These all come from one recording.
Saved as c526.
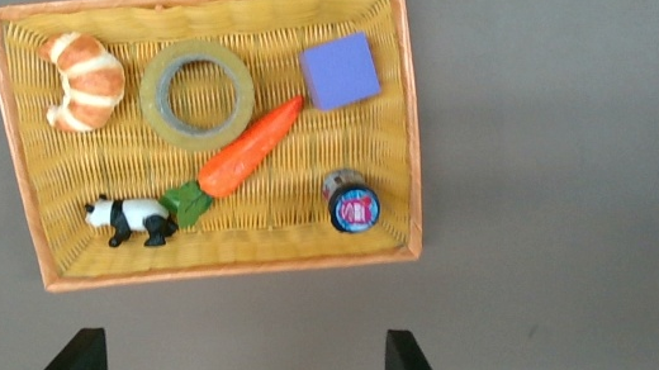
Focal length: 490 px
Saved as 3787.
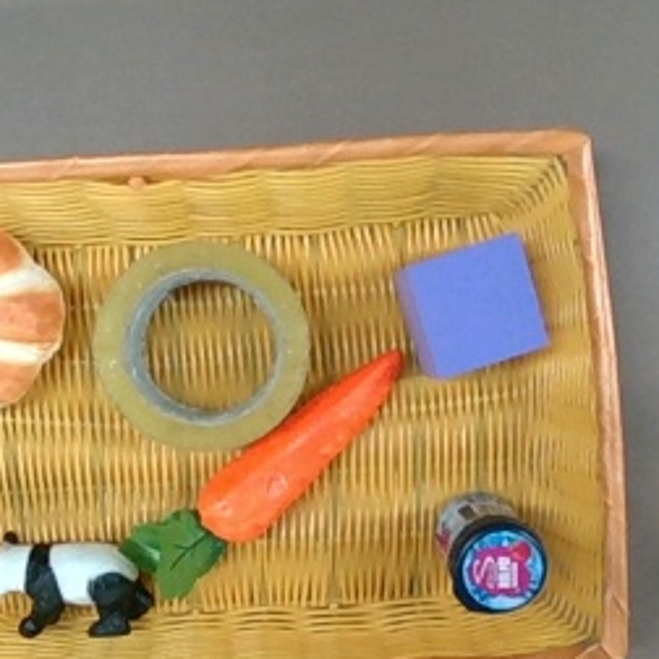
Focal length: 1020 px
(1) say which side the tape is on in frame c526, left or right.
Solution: left
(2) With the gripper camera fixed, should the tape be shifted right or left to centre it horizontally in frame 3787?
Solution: right
